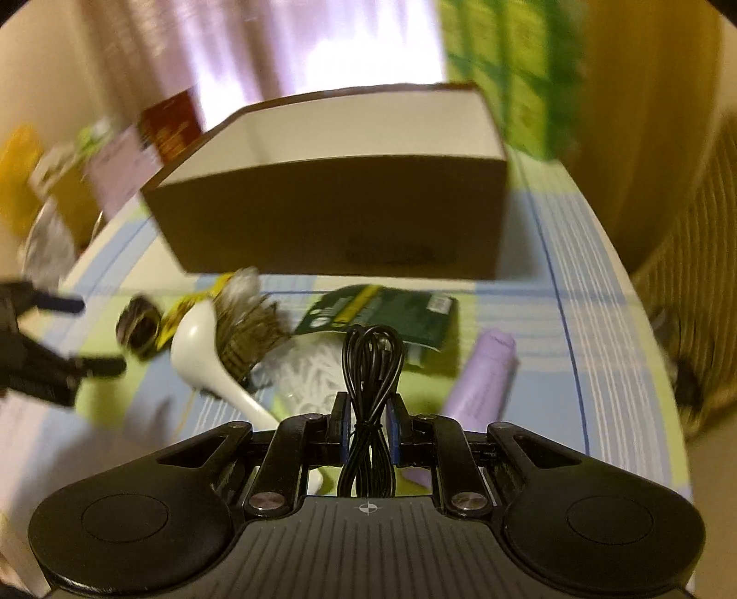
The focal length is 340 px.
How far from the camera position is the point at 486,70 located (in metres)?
0.410

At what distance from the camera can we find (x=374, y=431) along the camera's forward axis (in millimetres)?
116

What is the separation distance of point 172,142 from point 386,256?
50.0 centimetres

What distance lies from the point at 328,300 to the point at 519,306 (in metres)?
0.161

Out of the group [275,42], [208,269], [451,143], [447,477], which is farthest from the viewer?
[275,42]

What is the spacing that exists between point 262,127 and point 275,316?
1.175ft

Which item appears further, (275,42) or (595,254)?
(275,42)

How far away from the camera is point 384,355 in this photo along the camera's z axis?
0.139 metres

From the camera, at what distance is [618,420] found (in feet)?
0.627

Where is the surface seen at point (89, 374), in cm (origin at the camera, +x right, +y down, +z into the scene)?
(-19.9, 3.9, 18.5)

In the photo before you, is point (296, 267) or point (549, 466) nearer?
point (549, 466)

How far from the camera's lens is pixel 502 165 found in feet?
0.675

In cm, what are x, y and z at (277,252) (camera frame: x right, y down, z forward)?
(-8.5, -6.3, 31.4)

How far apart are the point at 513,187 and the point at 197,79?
61.94 inches

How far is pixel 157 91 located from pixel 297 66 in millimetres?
789

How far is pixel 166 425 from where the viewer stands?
24.2 centimetres

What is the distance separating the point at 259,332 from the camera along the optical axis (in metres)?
0.243

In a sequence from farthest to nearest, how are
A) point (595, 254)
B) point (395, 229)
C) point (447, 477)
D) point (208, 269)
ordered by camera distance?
point (208, 269), point (595, 254), point (395, 229), point (447, 477)

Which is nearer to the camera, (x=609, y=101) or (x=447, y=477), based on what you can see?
(x=447, y=477)

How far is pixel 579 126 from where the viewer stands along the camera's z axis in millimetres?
393

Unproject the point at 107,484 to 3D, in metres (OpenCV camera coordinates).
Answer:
(-0.054, 0.034, 0.050)

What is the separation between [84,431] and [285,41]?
4.948ft

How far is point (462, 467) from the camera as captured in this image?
68mm
